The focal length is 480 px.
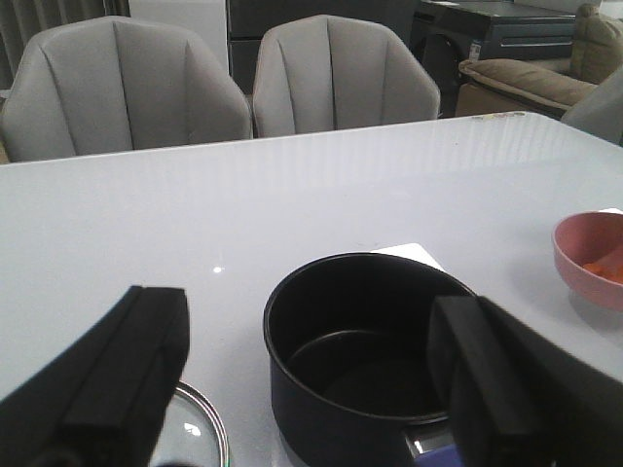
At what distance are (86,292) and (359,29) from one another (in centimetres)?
95.9

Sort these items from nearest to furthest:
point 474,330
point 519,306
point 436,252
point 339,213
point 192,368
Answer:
point 474,330
point 192,368
point 519,306
point 436,252
point 339,213

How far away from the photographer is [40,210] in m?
0.645

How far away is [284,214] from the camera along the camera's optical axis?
0.655 m

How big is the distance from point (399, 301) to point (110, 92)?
34.02 inches

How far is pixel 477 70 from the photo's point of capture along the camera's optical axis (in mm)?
1834

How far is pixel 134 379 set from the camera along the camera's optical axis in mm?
79

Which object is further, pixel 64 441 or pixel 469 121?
pixel 469 121

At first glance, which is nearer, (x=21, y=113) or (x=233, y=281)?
(x=233, y=281)

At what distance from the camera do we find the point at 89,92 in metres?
1.005

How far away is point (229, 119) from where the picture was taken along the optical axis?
3.451ft

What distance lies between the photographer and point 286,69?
1144 millimetres

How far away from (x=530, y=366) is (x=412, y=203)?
24.46 inches

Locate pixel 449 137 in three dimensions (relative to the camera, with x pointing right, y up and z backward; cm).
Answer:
(26.6, 14.4, -92.9)

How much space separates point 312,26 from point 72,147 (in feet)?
2.047

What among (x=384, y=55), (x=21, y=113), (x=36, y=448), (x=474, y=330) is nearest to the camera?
(x=36, y=448)

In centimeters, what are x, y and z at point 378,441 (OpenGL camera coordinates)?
(3.9, -13.8, -28.9)

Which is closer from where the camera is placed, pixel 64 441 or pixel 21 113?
pixel 64 441

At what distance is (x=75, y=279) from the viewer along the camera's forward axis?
52.1cm

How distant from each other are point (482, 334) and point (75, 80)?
1072 mm

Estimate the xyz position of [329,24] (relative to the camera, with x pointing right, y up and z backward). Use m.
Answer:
(0.043, 0.470, -1.204)

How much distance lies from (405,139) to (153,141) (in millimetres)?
570

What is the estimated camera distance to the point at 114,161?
78.6 centimetres
